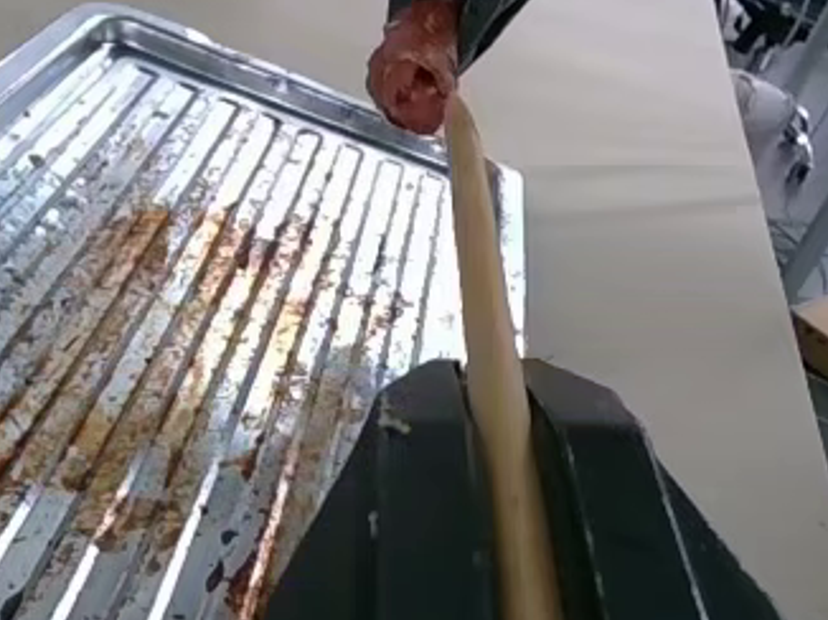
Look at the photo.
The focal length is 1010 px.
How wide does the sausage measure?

16 millimeters

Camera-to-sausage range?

184 millimeters

